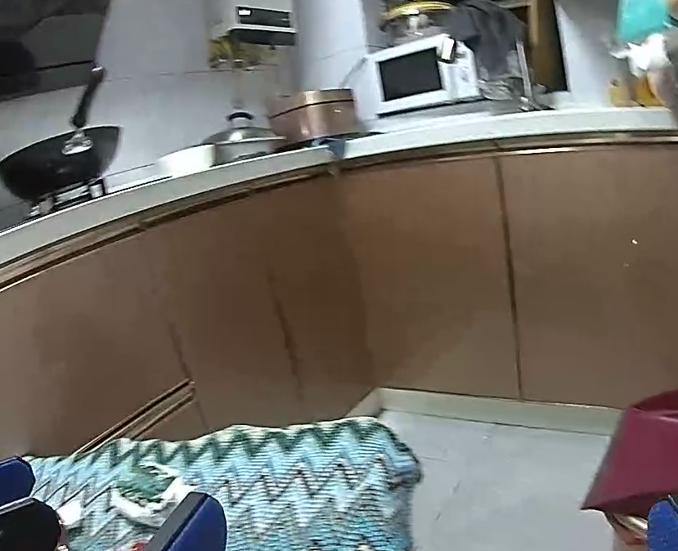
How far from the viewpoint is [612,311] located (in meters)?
1.017

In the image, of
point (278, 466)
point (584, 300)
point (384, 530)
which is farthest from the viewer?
point (584, 300)

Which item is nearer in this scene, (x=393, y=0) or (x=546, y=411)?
(x=546, y=411)

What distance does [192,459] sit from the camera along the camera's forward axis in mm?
573

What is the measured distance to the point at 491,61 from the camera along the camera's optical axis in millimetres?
1338

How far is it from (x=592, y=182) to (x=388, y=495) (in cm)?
83.0

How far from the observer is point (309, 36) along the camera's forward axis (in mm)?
1897

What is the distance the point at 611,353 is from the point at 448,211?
52.0cm

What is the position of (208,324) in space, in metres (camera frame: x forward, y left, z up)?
(1.008, 0.270, -0.092)

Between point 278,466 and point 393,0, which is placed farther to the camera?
point 393,0

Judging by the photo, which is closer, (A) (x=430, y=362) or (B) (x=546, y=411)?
(B) (x=546, y=411)

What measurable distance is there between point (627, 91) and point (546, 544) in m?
1.262

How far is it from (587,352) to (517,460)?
0.320 meters

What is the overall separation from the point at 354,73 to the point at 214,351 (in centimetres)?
126.5

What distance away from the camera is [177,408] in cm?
93.3

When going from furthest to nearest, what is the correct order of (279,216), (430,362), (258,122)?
(258,122) → (430,362) → (279,216)

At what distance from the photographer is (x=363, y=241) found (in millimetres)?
1361

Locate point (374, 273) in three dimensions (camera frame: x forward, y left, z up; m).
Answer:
(1.371, -0.097, 0.005)

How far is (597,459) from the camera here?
1.029m

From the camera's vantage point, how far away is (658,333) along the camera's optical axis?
963mm

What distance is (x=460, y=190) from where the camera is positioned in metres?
1.156

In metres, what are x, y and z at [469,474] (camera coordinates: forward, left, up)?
(1.118, -0.309, -0.479)

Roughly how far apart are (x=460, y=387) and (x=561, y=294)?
1.315ft
